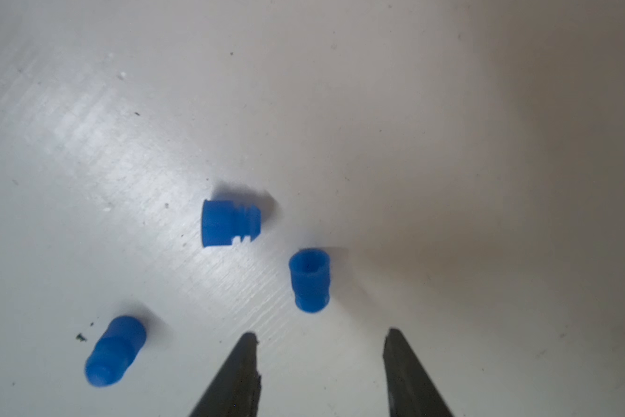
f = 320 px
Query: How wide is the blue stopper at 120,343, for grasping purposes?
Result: 1.5cm.
